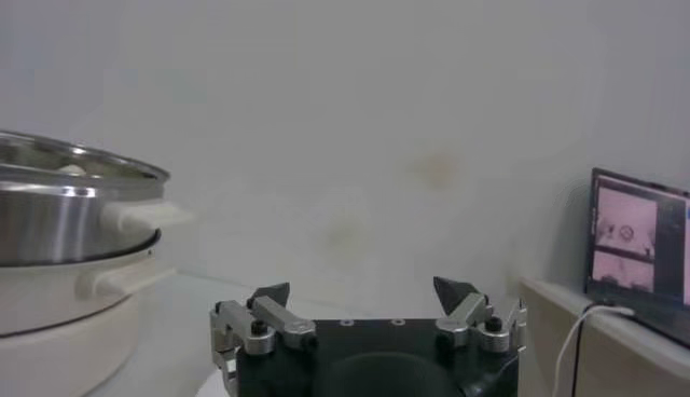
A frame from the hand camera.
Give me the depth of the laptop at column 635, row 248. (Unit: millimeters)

699 mm

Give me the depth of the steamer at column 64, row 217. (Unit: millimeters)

277 mm

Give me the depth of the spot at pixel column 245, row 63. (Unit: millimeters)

680 mm

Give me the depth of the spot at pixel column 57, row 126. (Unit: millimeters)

664 mm

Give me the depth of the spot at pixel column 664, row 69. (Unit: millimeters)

738 mm

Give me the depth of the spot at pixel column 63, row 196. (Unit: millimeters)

276 mm

